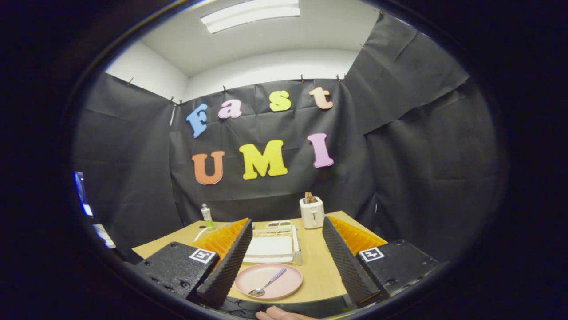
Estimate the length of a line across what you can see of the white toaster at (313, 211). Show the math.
Actual size: about 12.5 cm
Edge pixels: (300, 214), (324, 210)
Size in pixels = sqrt((324 - 300)^2 + (214 - 210)^2) = 24 px
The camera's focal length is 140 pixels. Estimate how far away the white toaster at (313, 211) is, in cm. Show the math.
Depth = focal length * actual size / size in pixels = 140 * 12.5 / 24 = 72.9 cm
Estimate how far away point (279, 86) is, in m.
1.19
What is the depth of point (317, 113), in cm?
114.6
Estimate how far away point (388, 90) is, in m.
0.63
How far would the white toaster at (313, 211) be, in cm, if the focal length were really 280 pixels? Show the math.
Depth = focal length * actual size / size in pixels = 280 * 12.5 / 24 = 145.8 cm
